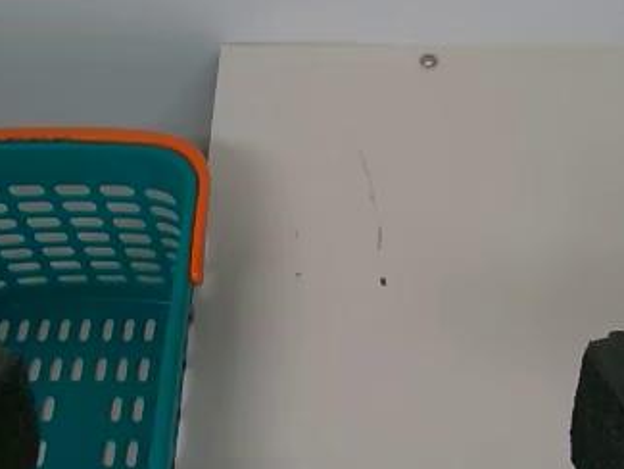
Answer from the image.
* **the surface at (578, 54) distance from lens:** 60.8 cm.
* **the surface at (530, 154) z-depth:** 55.5 cm.
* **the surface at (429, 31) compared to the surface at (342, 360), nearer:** The surface at (342, 360).
